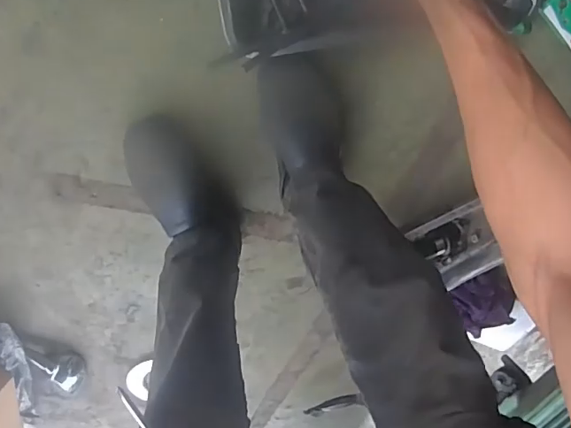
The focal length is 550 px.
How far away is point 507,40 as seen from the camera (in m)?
0.332

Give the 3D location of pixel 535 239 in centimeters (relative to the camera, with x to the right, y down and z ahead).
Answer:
(14.1, 1.2, 28.6)

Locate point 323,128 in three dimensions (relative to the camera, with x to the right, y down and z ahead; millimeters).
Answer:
(48, -108, 683)

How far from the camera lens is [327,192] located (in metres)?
0.622

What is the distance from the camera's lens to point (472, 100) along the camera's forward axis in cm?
33.6

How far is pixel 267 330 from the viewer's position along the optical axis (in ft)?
3.366

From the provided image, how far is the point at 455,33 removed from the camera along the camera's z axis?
34.4 centimetres

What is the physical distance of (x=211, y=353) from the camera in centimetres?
58.2

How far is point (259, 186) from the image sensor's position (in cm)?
81.8

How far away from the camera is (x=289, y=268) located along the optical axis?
0.920 metres

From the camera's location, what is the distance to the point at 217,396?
1.806 feet
